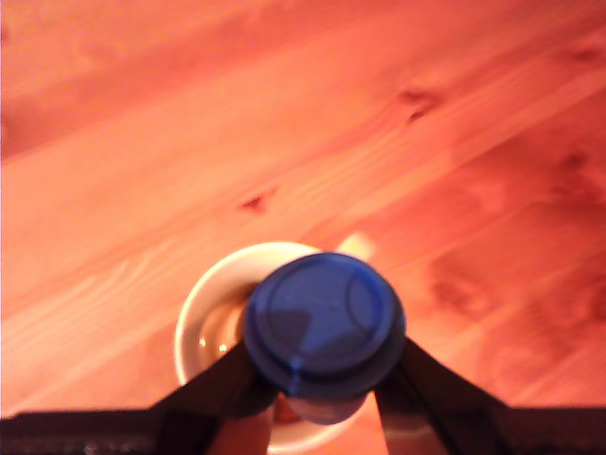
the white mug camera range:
18 centimetres
